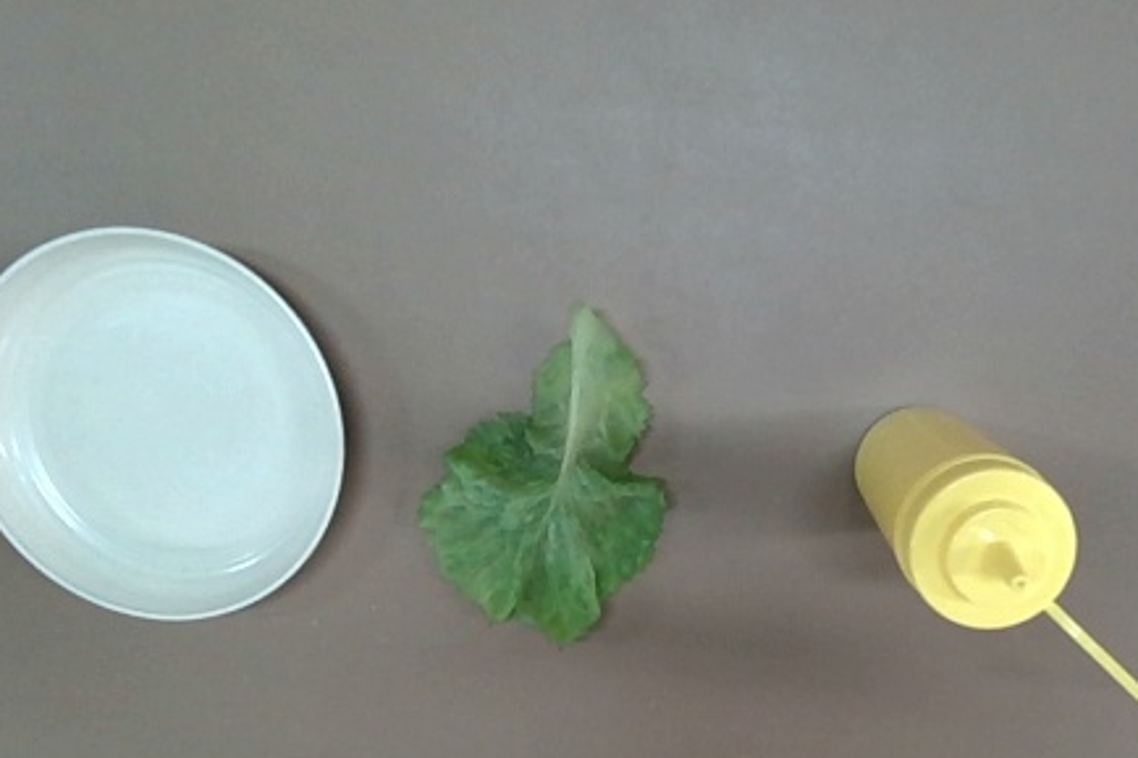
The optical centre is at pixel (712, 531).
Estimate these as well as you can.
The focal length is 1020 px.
> Compute the position of the lettuce relative to the camera in metres. Axis convention: x right, y down, z forward.
(-0.083, -0.020, 0.513)
> What are the camera-frame x, y, z coordinates of the yellow bottle, in metres? The axes are x right, y down, z forward.
(0.091, -0.005, 0.360)
